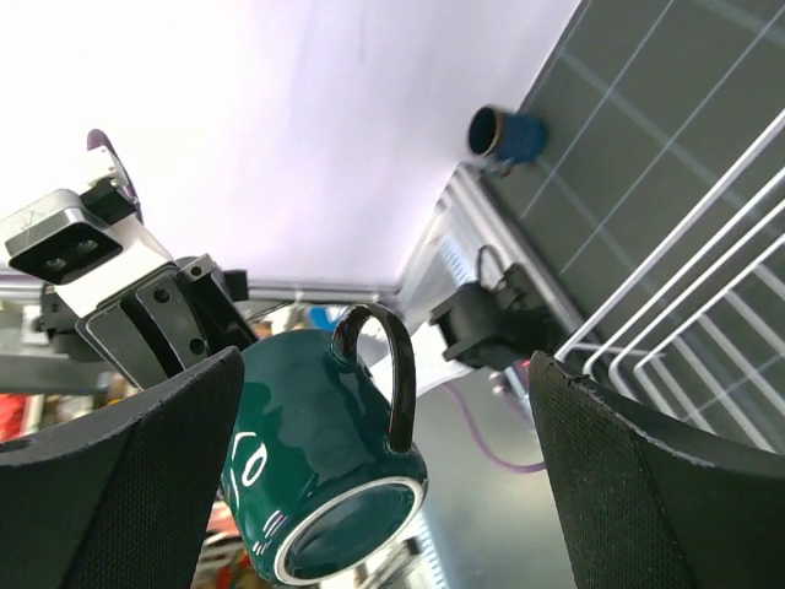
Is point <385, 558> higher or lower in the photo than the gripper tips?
Lower

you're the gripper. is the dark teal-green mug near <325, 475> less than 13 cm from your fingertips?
Yes

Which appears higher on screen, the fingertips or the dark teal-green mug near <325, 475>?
The fingertips

